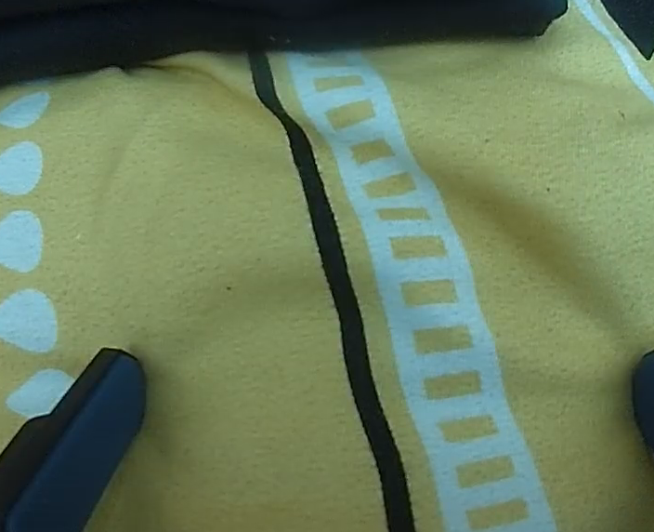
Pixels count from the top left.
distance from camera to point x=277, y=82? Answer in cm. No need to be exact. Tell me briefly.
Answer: The depth of point x=277, y=82 is 13 centimeters.
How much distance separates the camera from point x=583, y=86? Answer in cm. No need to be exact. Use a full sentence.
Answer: Seen from the camera, point x=583, y=86 lies at a depth of 12 centimeters.
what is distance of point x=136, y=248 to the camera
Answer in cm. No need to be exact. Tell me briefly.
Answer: Looking through the camera, point x=136, y=248 is about 11 centimeters away.
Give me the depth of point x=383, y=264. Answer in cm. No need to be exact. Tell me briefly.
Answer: The distance between the lens and point x=383, y=264 is 11 centimeters.
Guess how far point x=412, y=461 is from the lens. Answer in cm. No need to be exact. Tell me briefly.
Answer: The camera's distance to point x=412, y=461 comes out to 9 centimeters.
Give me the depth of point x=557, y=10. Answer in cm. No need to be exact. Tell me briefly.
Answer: In camera coordinates, point x=557, y=10 has a depth of 12 centimeters.
